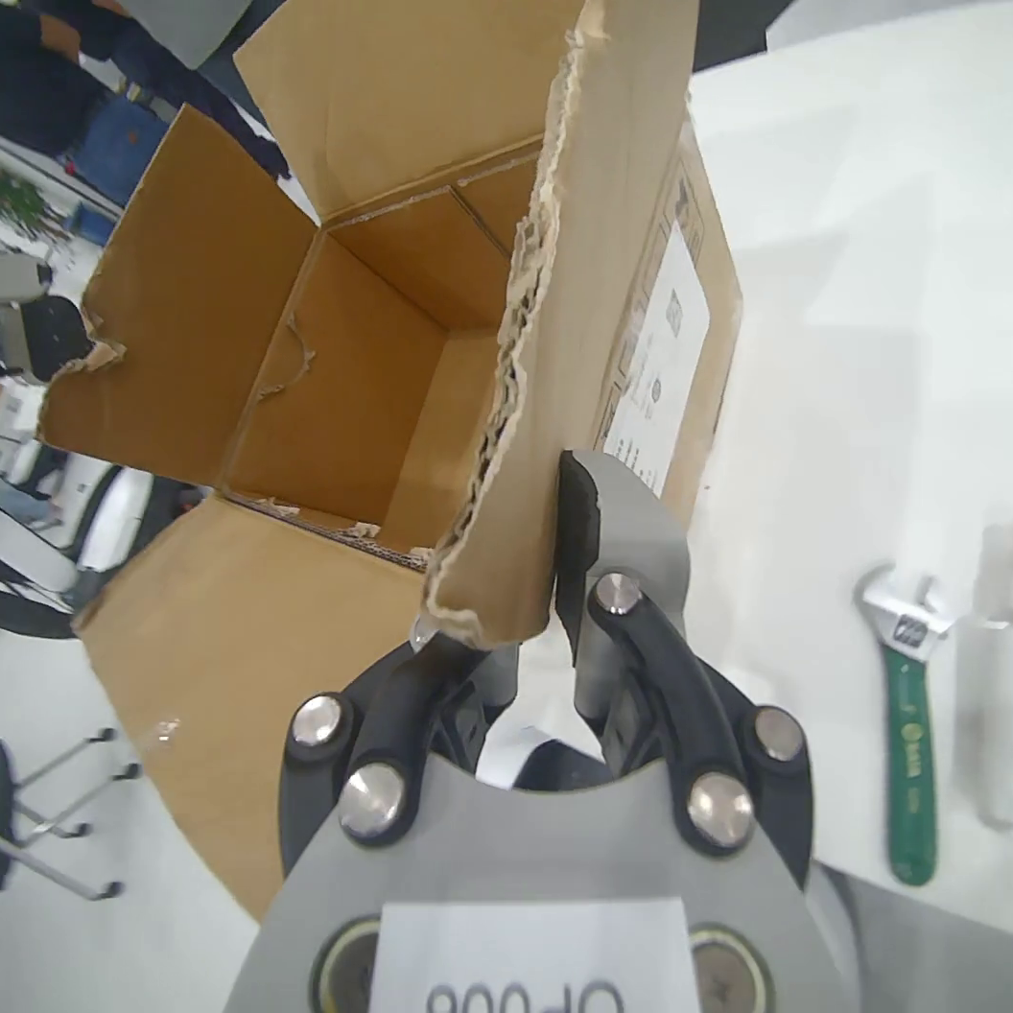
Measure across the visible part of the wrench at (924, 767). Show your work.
True size ≈ 12.5 cm
Opposite edges: (903, 597), (936, 862)
Apparent size = √((936 - 903)² + (862 - 597)²) = 267 px
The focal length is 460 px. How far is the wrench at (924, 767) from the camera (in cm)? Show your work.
Distance from the camera = focal length · true size / apparent size = 460 · 12.5 / 267 = 21.5 cm
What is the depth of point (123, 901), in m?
1.54
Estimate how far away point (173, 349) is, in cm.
28.4
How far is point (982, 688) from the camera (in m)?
0.21
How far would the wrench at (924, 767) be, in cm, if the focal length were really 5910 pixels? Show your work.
Distance from the camera = focal length · true size / apparent size = 5910 · 12.5 / 267 = 276.7 cm
